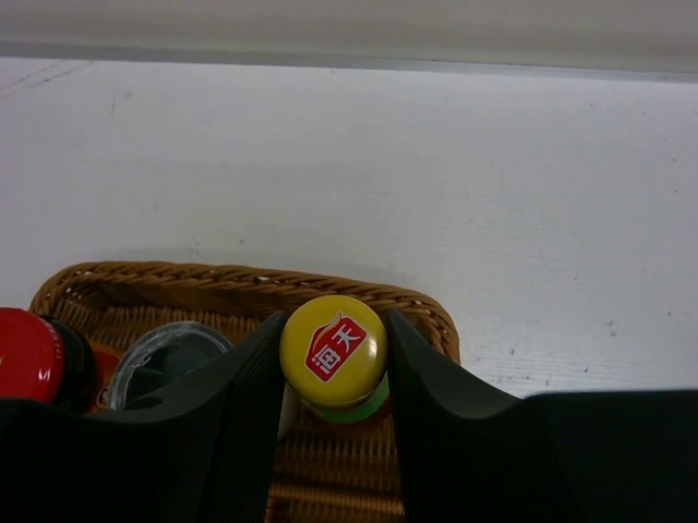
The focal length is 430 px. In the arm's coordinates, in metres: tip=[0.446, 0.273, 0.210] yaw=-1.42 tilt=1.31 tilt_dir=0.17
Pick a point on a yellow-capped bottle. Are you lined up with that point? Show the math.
Yellow-capped bottle: pixel (333, 349)
Where the gripper would land if lowered vertically: (336, 320)
Error right in the image ~ 0.003 m
Error up in the image ~ -0.016 m
Image right, in the arm's axes = (cos(yaw), sin(yaw)) = (cos(-1.42), sin(-1.42)) = (0.150, -0.989)
Image up, in the arm's axes = (-sin(yaw), cos(yaw)) = (0.989, 0.150)
Move = error right * image right + error up * image up = 0.003 * (0.150, -0.989) + (-0.016) * (0.989, 0.150) = (-0.015, -0.005) m
Goal = tip + move = (0.446, 0.273) + (-0.015, -0.005) = (0.431, 0.268) m
Distance to move = sqrt((-0.015)**2 + (-0.005)**2) = 0.016 m
Lined up (within 0.02 m)? 0.016 < 0.02, so yes
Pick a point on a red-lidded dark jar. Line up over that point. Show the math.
Red-lidded dark jar: pixel (47, 359)
Where the gripper would land if lowered vertically: (336, 320)
Error right in the image ~ -0.141 m
Error up in the image ~ 0.000 m
Image right, in the arm's axes = (cos(yaw), sin(yaw)) = (cos(-1.42), sin(-1.42)) = (0.150, -0.989)
Image up, in the arm's axes = (-sin(yaw), cos(yaw)) = (0.989, 0.150)
Move = error right * image right + error up * image up = -0.141 * (0.150, -0.989) + 0.000 * (0.989, 0.150) = (-0.021, 0.139) m
Goal = tip + move = (0.446, 0.273) + (-0.021, 0.139) = (0.425, 0.412) m
Distance to move = sqrt((-0.021)**2 + 0.139**2) = 0.141 m
Lined up to begin with (within 0.02 m)? 0.141 >= 0.02, so no
